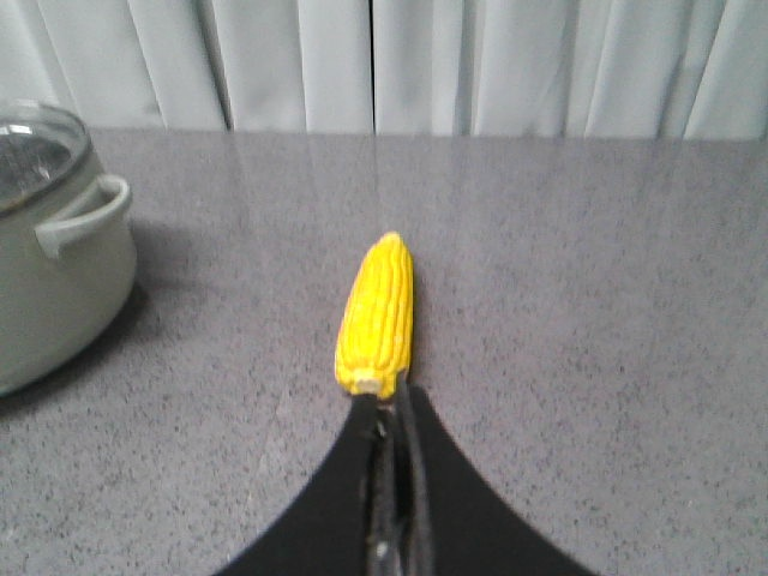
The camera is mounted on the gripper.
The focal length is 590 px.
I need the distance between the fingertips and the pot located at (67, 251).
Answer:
343 mm
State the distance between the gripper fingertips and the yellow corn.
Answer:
285 mm
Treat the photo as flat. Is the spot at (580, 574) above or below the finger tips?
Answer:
below
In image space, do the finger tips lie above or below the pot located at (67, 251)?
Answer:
below
